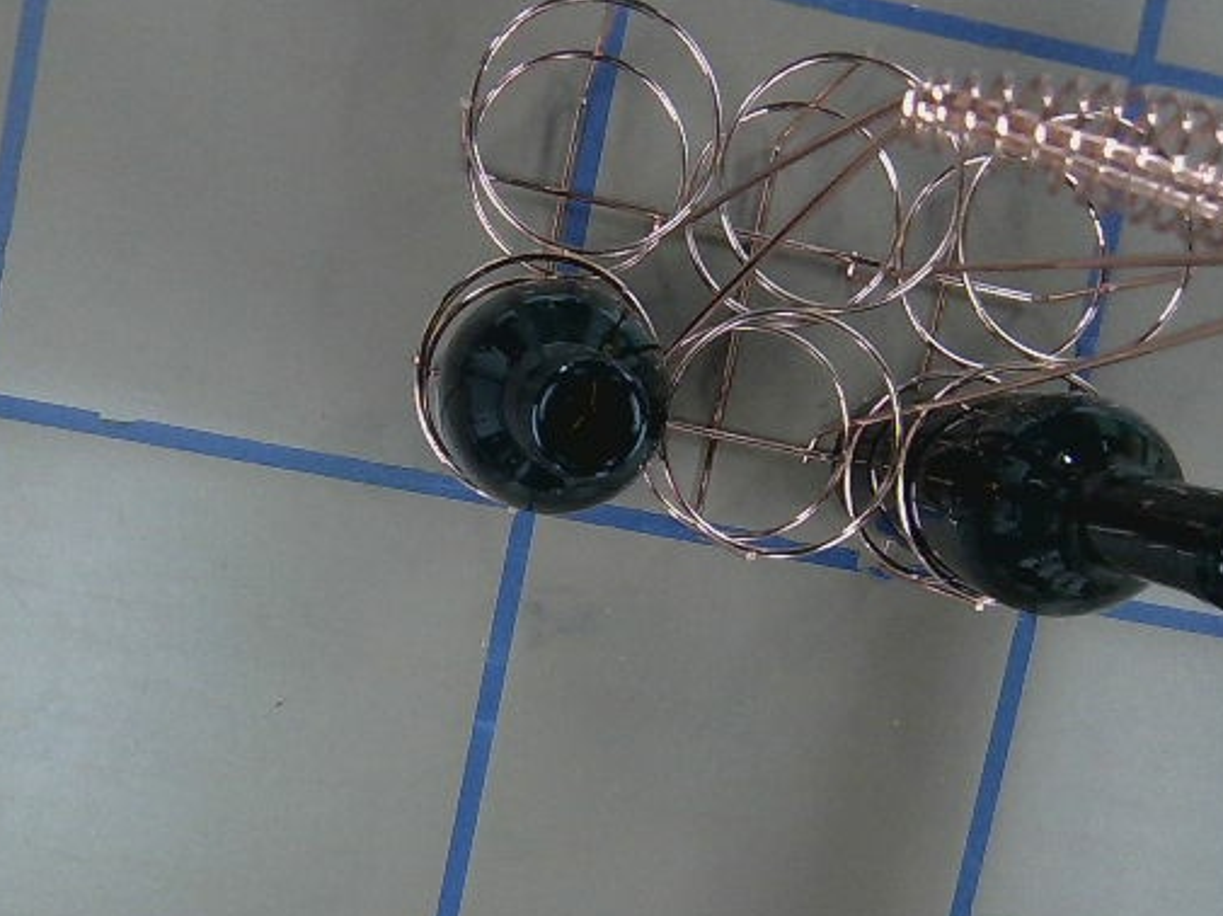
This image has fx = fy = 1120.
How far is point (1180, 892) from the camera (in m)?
0.529
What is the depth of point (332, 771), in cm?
50.2
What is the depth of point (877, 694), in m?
0.512
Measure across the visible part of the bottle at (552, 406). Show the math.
True size: about 7.1 cm
Edges: (552, 279), (552, 512)
Size in pixels = 512 - 279 = 233 px
